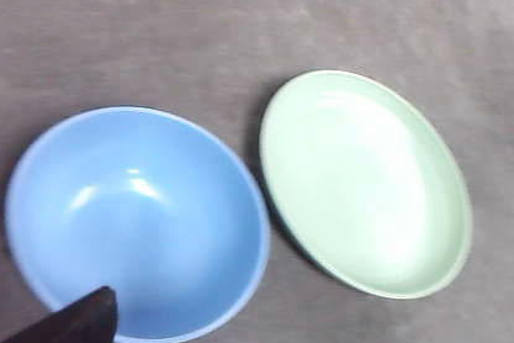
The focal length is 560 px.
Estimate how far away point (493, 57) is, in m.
0.694
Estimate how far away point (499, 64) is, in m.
0.694
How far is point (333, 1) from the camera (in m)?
0.574
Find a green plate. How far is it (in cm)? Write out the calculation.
Location: (367, 188)
Opposite edges: (294, 79), (435, 290)
Size in the image = √((435 − 294)² + (290 − 79)²) = 254 px
Real size ≈ 20.0 cm
Distance from the camera = focal length × real size / size in the image = 560 × 20.0 / 254 = 44.1 cm
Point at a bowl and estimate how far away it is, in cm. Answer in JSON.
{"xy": [128, 200], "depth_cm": 35.2}
